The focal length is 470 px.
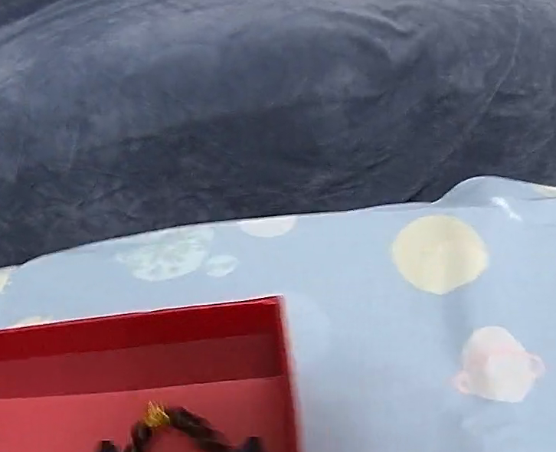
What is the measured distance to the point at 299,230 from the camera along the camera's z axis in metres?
0.240

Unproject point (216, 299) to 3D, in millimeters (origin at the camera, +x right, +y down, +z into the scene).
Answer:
(-28, 33, 212)

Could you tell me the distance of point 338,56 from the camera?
0.606 m

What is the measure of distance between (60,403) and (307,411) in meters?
0.102

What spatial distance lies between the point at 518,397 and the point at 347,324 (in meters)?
0.080

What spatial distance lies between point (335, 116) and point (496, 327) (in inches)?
19.23

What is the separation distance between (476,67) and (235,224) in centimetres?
54.8

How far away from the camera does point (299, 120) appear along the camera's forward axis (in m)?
0.634

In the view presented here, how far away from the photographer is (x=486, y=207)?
0.240 m

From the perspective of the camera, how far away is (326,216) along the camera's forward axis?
0.245m

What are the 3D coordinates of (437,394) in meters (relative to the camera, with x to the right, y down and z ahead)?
(0.065, 0.061, 0.170)

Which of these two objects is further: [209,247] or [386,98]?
[386,98]

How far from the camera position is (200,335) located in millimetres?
155

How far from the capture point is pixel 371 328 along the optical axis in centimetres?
19.4

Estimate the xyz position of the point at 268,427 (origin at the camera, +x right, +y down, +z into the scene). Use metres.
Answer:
(-0.002, 0.073, 0.161)

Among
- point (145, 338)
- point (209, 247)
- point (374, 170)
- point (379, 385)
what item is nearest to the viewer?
point (145, 338)

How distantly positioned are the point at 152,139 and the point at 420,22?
0.413 m

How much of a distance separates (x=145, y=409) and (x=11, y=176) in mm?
546

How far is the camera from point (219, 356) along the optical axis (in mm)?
163

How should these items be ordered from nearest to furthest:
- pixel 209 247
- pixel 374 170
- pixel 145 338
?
pixel 145 338 < pixel 209 247 < pixel 374 170

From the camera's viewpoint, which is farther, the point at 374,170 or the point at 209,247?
the point at 374,170

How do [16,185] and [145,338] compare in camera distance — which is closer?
[145,338]

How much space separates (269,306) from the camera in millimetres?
147
